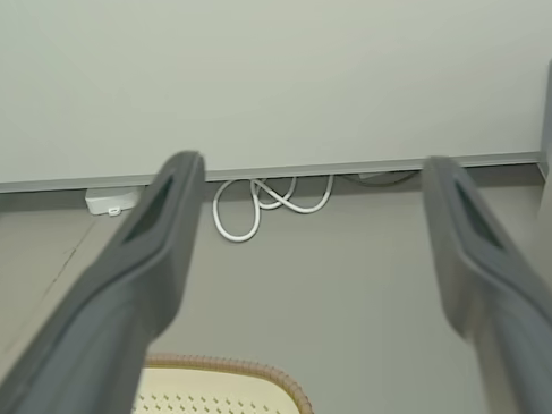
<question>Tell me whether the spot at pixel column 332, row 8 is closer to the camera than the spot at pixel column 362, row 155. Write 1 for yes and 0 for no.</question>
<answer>1</answer>
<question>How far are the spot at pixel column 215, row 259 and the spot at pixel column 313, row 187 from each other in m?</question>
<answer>The distance is about 0.207 meters.</answer>
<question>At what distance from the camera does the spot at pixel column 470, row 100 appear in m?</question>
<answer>It's roughly 0.740 meters from the lens.</answer>
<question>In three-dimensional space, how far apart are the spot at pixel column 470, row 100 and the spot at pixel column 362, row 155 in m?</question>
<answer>I get 0.180 meters.</answer>
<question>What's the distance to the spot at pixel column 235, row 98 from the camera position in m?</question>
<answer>Roughly 0.786 meters from the viewpoint.</answer>
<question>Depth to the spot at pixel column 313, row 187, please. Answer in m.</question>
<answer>Maybe 0.934 meters.</answer>
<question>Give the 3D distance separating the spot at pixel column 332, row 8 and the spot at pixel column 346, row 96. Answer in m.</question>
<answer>Around 0.132 meters, point to point.</answer>
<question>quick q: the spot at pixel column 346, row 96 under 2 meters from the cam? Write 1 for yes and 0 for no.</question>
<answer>1</answer>
